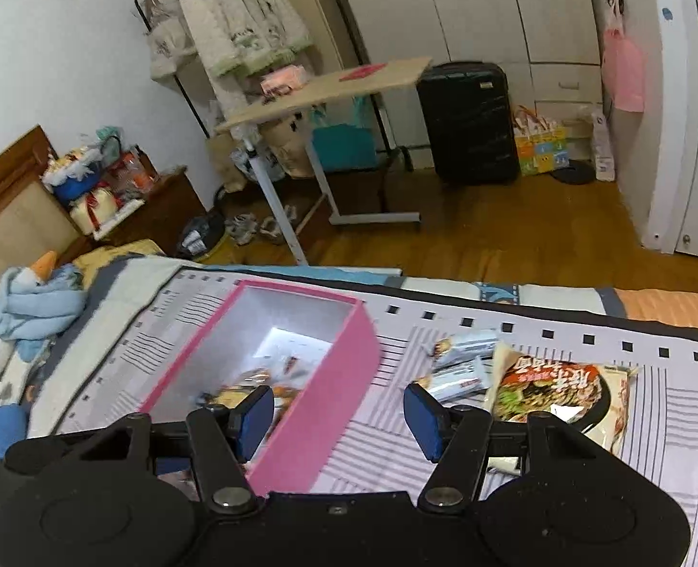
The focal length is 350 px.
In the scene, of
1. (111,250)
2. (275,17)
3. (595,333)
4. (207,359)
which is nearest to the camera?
(595,333)

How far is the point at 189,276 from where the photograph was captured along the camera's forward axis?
773 millimetres

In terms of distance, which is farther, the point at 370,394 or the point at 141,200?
the point at 141,200

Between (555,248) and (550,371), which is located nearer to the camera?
(550,371)

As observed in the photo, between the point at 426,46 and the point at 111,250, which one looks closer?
the point at 111,250

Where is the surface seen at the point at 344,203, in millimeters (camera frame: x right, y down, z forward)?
(-17, -346, 1531)

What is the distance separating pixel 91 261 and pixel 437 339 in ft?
3.880

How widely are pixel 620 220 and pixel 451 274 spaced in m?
0.757

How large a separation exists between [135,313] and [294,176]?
42.53 inches

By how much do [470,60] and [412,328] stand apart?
1.310m

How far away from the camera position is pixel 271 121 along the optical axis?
1.477 meters

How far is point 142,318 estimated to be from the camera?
721 mm

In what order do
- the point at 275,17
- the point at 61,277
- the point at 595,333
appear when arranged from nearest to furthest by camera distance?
the point at 595,333 < the point at 61,277 < the point at 275,17

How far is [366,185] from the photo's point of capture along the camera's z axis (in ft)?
5.074

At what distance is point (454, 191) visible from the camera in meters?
1.484

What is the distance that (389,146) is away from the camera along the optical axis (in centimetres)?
146.7

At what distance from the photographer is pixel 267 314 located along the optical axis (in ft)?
1.761

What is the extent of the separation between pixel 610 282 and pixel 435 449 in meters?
1.144

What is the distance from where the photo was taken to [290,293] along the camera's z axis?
45.9cm

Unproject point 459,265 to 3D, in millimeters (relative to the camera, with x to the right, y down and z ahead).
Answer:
(366, -62, 1156)

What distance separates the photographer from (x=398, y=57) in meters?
1.319

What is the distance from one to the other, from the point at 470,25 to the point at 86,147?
160.5cm

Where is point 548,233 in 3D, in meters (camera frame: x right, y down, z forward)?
(0.719, -0.191, 1.146)
